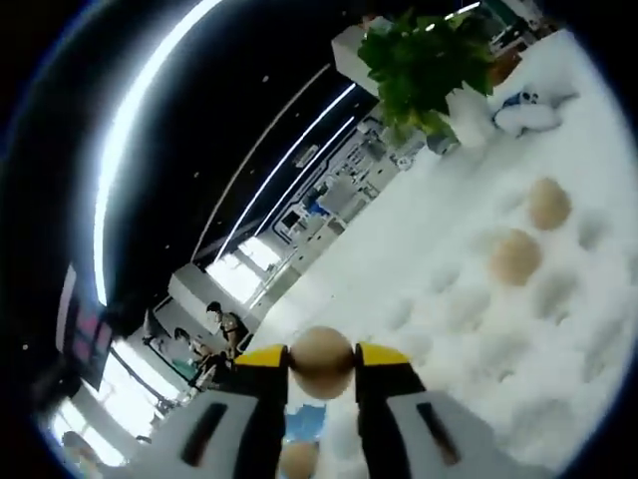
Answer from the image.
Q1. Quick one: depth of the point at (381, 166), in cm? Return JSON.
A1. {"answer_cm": 243.6}

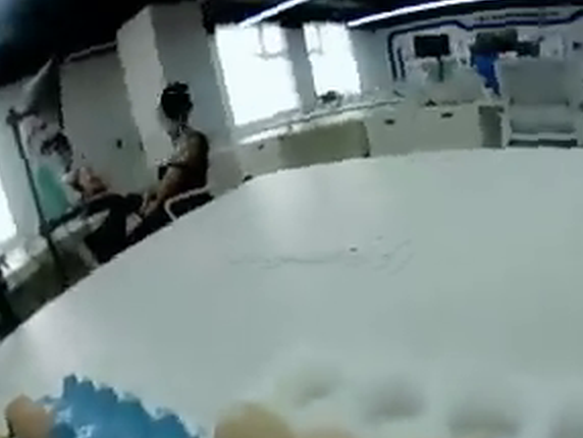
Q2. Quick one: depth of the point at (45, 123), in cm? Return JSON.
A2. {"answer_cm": 177.4}

